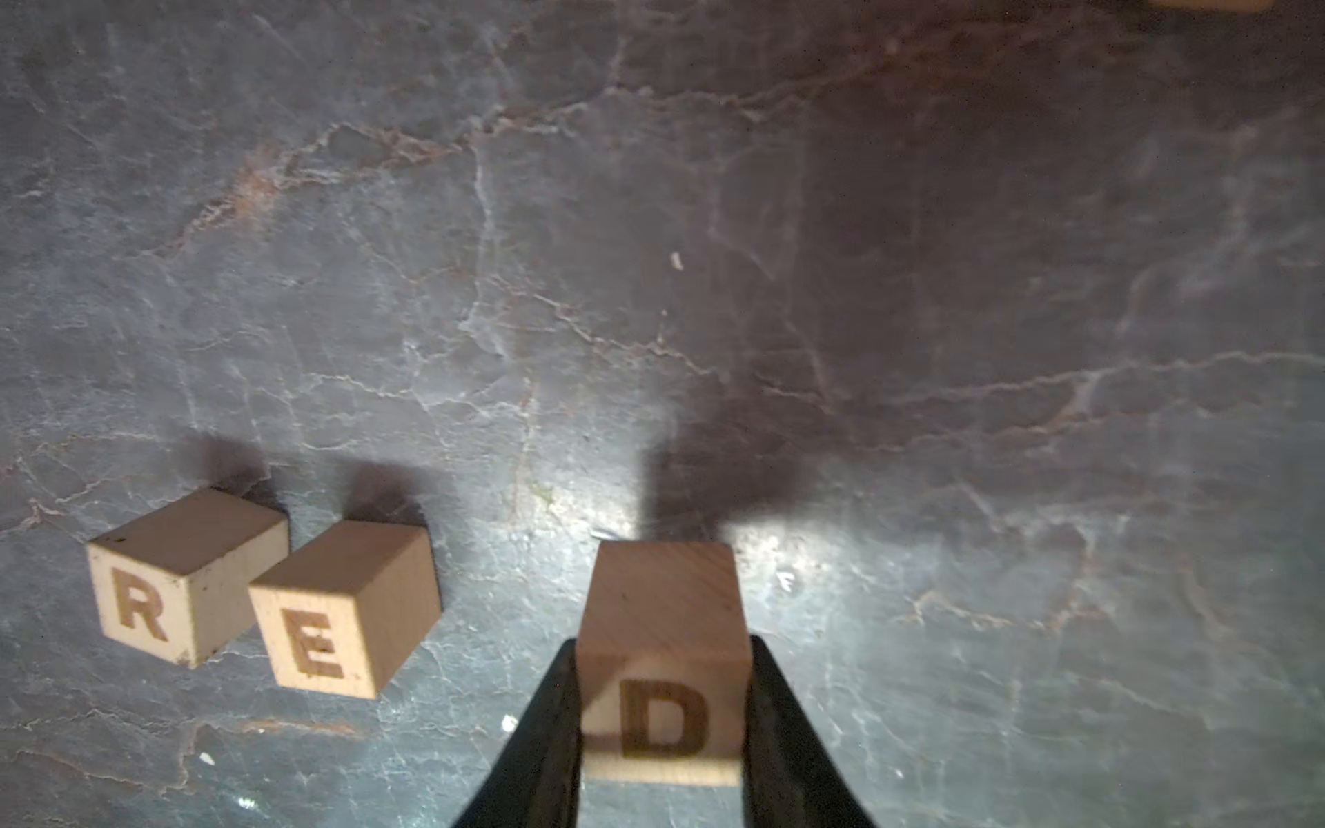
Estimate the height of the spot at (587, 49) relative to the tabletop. It's 0.0 cm up.
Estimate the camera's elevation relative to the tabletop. It's 10.7 cm up.
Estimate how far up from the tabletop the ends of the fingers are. The drop is 3.2 cm.
